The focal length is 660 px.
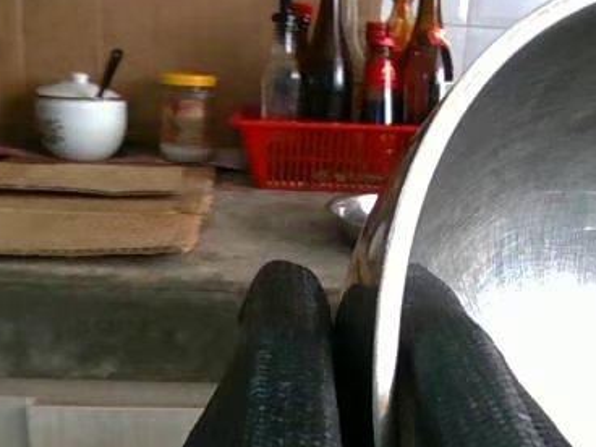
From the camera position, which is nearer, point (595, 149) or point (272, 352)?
point (272, 352)

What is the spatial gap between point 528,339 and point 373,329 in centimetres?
7.2

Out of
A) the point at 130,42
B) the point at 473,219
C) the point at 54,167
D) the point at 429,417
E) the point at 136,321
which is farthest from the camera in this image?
the point at 130,42

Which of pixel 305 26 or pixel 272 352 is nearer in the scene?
pixel 272 352

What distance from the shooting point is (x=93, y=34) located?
95.8 centimetres

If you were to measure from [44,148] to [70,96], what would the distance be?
0.113 m

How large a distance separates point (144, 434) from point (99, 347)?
0.253ft

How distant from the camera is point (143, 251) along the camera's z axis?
48.2 centimetres

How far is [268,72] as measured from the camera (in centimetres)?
80.4

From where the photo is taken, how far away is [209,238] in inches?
22.68

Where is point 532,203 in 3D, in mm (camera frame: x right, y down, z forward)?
(47, -4, 134)

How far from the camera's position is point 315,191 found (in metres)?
0.818

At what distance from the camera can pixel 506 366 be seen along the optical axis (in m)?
0.069

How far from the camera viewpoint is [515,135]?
12.1 centimetres

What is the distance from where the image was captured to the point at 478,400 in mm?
63

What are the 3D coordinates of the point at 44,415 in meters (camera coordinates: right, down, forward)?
(-0.185, 0.140, 0.475)

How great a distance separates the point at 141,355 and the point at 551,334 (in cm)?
37.7

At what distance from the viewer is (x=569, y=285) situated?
13.9 cm

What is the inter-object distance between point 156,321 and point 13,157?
0.537 metres

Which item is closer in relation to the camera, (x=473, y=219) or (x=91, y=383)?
(x=473, y=219)

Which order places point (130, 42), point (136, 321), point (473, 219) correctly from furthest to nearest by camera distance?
point (130, 42)
point (136, 321)
point (473, 219)

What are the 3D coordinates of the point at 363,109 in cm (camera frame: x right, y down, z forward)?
(8.1, -14.3, 83.1)

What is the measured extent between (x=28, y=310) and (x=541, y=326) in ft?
1.310
